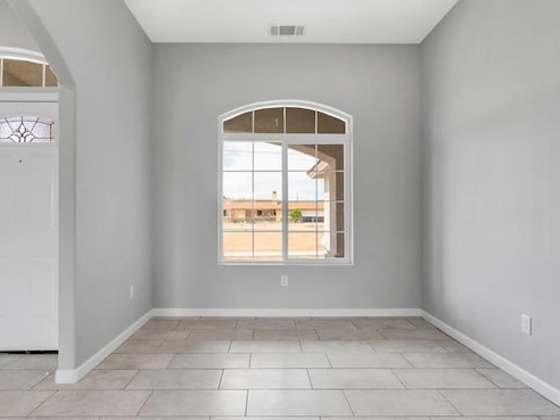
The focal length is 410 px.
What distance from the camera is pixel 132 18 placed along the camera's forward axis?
12.9ft

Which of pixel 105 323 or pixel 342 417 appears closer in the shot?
pixel 342 417

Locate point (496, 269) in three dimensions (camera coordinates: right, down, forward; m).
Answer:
(1.68, 0.46, 3.28)

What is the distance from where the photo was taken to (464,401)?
8.75 ft

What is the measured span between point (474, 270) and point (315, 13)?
9.19ft

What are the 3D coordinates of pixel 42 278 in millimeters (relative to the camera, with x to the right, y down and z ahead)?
(-2004, 576, 3376)

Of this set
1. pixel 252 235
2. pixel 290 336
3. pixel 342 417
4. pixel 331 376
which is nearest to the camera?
pixel 342 417

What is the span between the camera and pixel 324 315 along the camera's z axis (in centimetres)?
473

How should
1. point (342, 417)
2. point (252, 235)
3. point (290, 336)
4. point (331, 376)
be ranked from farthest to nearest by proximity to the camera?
point (252, 235), point (290, 336), point (331, 376), point (342, 417)

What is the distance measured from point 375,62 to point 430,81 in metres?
0.68

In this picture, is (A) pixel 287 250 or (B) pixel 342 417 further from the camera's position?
(A) pixel 287 250

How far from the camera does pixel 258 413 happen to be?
245 cm

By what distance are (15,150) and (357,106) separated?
3.52 meters

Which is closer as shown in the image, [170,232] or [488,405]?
[488,405]

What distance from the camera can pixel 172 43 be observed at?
15.2 feet

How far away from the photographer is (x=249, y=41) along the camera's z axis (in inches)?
182

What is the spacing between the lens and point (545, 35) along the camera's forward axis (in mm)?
2685

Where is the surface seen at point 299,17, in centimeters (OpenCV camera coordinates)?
(20, -193, 406)

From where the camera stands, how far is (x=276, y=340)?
3.83 metres

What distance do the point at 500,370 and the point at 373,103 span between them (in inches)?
116

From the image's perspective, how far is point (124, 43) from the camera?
12.2 ft

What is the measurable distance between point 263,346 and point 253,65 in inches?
121

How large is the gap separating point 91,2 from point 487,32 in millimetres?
3144
